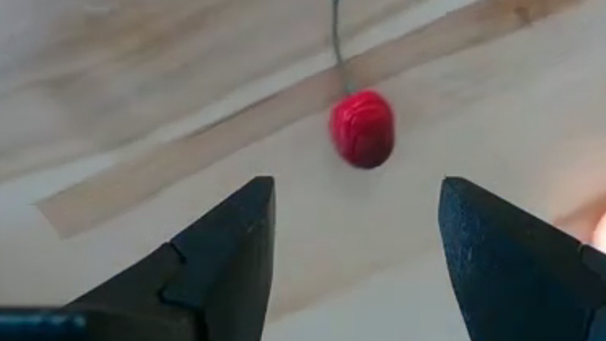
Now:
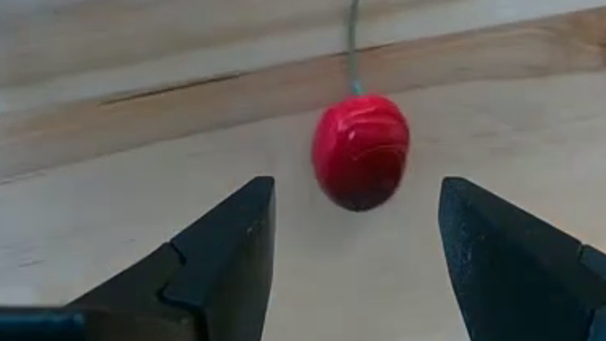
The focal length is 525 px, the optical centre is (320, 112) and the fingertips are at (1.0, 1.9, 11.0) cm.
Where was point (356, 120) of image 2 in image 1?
[354, 111]
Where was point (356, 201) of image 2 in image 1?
[366, 163]
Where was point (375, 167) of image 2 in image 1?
[376, 137]
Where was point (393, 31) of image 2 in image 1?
[367, 41]
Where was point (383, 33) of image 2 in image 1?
[361, 44]
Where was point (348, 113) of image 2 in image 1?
[348, 108]
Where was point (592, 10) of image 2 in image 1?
out of view
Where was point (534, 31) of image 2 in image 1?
[464, 15]
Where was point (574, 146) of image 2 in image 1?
[515, 85]
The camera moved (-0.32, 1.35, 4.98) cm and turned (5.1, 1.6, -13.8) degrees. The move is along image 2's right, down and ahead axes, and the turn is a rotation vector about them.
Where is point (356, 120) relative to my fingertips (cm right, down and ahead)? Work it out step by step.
In image 1: (354, 111)
Lens distortion: small
With the camera's turn undone = (354, 111) rotated by (-5.1, -1.6, 13.8) degrees = (333, 164)
Parallax in y = 164 - 120 = 44 px
Pixels from centre = 164 - 112 = 52 px
Depth = (focal length * move down - pixels from centre * move ahead) / parallax = (525 * 1.35 - 52 * 4.98) / 44 = (708.75 - 258.96) / 44 = 449.79 / 44 = 10.2 cm
Right of the camera = (x - centre x) * depth / focal length = (356 - 320) * 10.2 / 525 = 0.7 cm
Down from the camera = (y - centre y) * depth / focal length = (120 - 112) * 10.2 / 525 = 0.2 cm
From the fingertips = (right, down, depth) - fingertips = (0.7, 0.2, 10.2) - (1.0, 1.9, 11.0) = (-0.3, -1.7, -0.8) cm
Is that point where the fingertips would close? no
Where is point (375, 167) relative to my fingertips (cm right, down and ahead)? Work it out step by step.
In image 1: (376, 137)
Lens distortion: small
With the camera's turn undone = (376, 137) rotated by (-5.1, -1.6, 13.8) degrees = (349, 195)
Parallax in y = 195 - 167 = 28 px
Pixels from centre = 195 - 112 = 83 px
Depth = (focal length * move down - pixels from centre * move ahead) / parallax = (525 * 1.35 - 83 * 4.98) / 28 = (708.75 - 413.34) / 28 = 295.41 / 28 = 10.6 cm
Right of the camera = (x - centre x) * depth / focal length = (375 - 320) * 10.6 / 525 = 1.1 cm
Down from the camera = (y - centre y) * depth / focal length = (167 - 112) * 10.6 / 525 = 1.1 cm
From the fingertips = (right, down, depth) - fingertips = (1.1, 1.1, 10.6) - (1.0, 1.9, 11.0) = (0.1, -0.8, -0.4) cm
Is that point where the fingertips would close? yes
